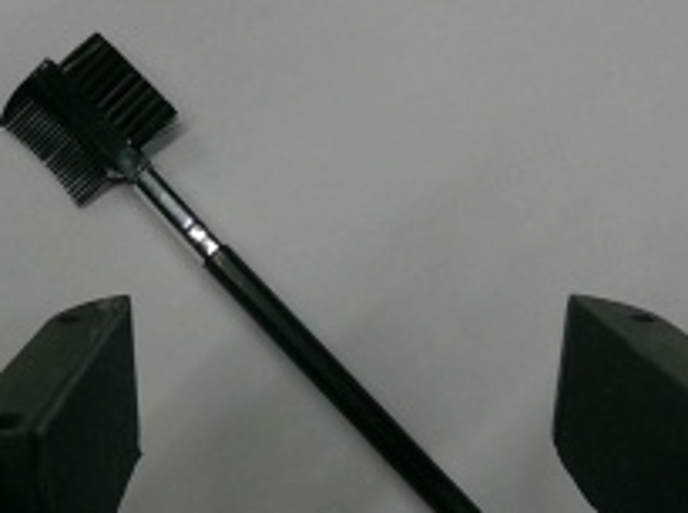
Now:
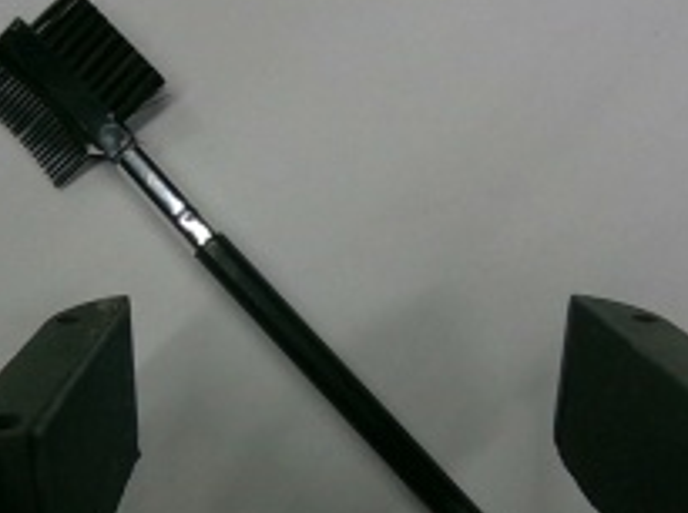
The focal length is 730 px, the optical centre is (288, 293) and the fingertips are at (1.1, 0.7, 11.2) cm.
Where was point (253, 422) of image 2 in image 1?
[254, 420]
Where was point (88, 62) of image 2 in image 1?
[109, 96]
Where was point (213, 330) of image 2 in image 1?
[217, 333]
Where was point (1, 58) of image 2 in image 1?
[31, 94]
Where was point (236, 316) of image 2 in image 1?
[240, 320]
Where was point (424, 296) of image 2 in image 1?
[416, 300]
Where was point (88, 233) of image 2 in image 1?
[106, 247]
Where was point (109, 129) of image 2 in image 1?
[127, 153]
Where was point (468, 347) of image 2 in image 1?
[455, 345]
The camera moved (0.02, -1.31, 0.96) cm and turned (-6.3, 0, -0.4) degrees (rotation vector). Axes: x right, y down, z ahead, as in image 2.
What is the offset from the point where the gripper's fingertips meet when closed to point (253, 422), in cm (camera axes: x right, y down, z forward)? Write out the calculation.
Same point in image 1: (254, 420)
Lens distortion: small
With the camera's turn undone = (254, 420) rotated by (6.3, 0, 0.4) degrees = (254, 338)
Parallax in y = 338 − 422 = -84 px
Pixels from centre = 338 − 293 = 45 px
Depth = (focal length × move down − pixels from centre × move ahead) ÷ parallax = (730 × (-1.31) − 45 × 0.96) ÷ (-84) = (-956.3 − 43.2) ÷ (-84) = -999.5 ÷ (-84) = 11.9 cm
Right of the camera = (x − centre x) × depth ÷ focal length = (253 − 288) × 11.9 ÷ 730 = -0.6 cm
Down from the camera = (y − centre y) × depth ÷ focal length = (422 − 293) × 11.9 ÷ 730 = 2.1 cm
From the fingertips = (right, down, depth) − fingertips = (-0.6, 2.1, 11.9) − (1.1, 0.7, 11.2) = (-1.7, 1.4, 0.7) cm
Between the fingers? maybe
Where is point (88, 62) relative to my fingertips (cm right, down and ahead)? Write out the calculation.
Same point in image 1: (109, 96)
Lens distortion: small
With the camera's turn undone = (109, 96) rotated by (6.3, 0, 0.4) degrees = (104, 6)
Parallax in y = 6 − 62 = -56 px
Pixels from centre = 6 − 293 = -287 px
Depth = (focal length × move down − pixels from centre × move ahead) ÷ parallax = (730 × (-1.31) − (-287) × 0.96) ÷ (-56) = (-956.3 − (-275.52)) ÷ (-56) = -680.78 ÷ (-56) = 12.2 cm
Right of the camera = (x − centre x) × depth ÷ focal length = (88 − 288) × 12.2 ÷ 730 = -3.3 cm
Down from the camera = (y − centre y) × depth ÷ focal length = (62 − 293) × 12.2 ÷ 730 = -3.9 cm
From the fingertips = (right, down, depth) − fingertips = (-3.3, -3.9, 12.2) − (1.1, 0.7, 11.2) = (-4.4, -4.6, 1.0) cm
Between the fingers? no
